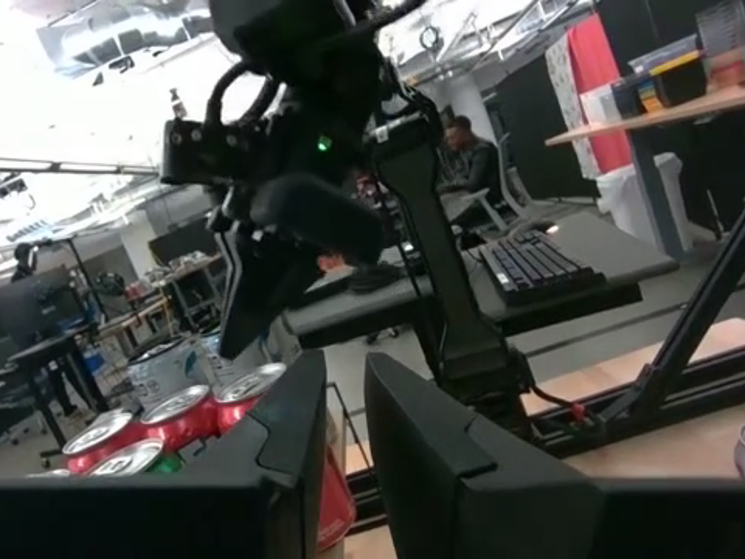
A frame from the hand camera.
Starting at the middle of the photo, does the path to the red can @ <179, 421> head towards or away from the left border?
towards

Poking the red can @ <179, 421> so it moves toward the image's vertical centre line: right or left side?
left

